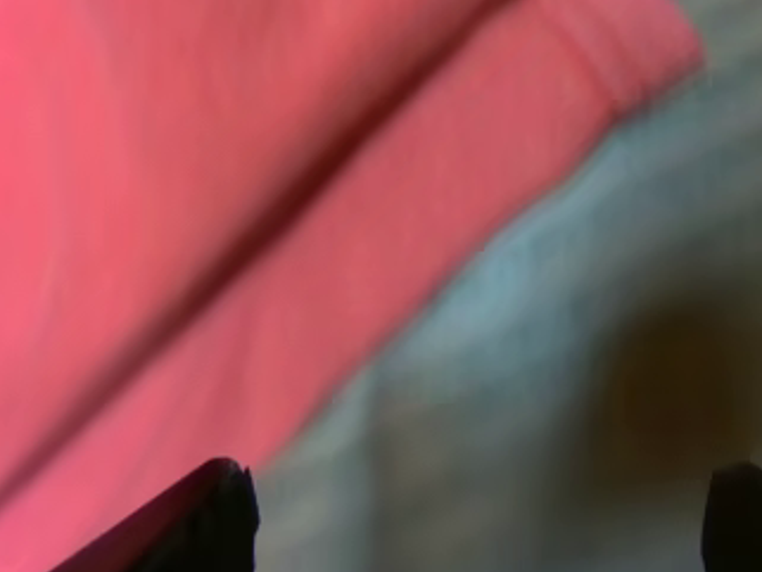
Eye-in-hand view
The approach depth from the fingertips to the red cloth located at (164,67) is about 70 millimetres.
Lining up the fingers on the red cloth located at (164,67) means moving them 59 millimetres to the left and 37 millimetres up.
